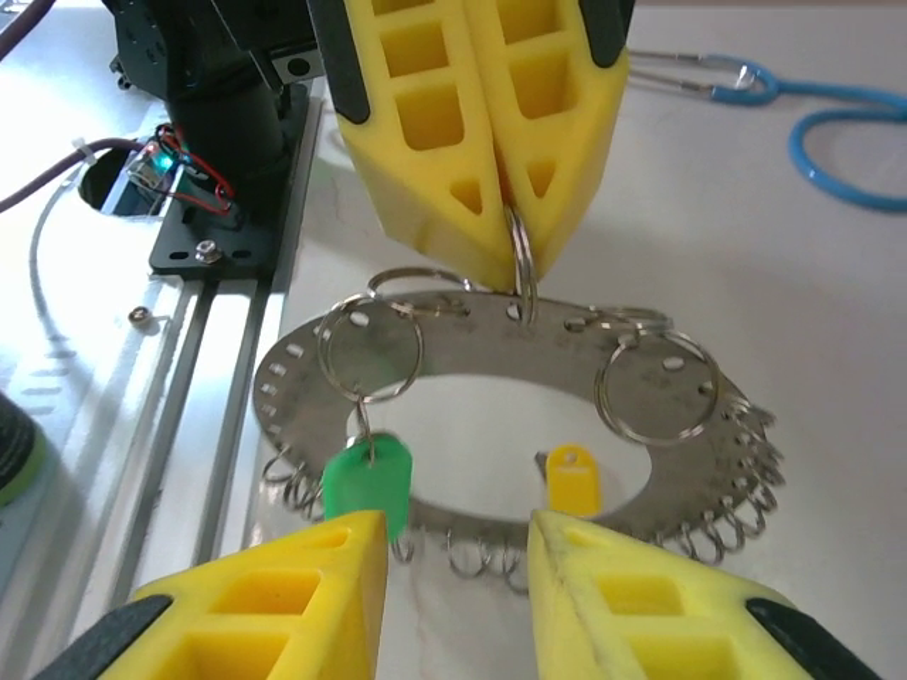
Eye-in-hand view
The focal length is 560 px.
Camera's-eye view: which sideways move, left or right, would risk hitting the yellow key at pixel (570, 480)? -> right
If the green key at pixel (366, 483) were picked up and set down right beside the yellow key at pixel (570, 480), would it have moved mostly away from the camera or toward the camera? -> away from the camera
Suppose the frame gets spun around a half turn. Would the yellow key at pixel (570, 480) then be to the right or left of the green key at pixel (366, 483)? -> left
Suppose a lens blur is added that grows stronger with distance from the camera. Which of the green key at pixel (366, 483) or the yellow key at pixel (570, 480) would be more blurred? -> the yellow key
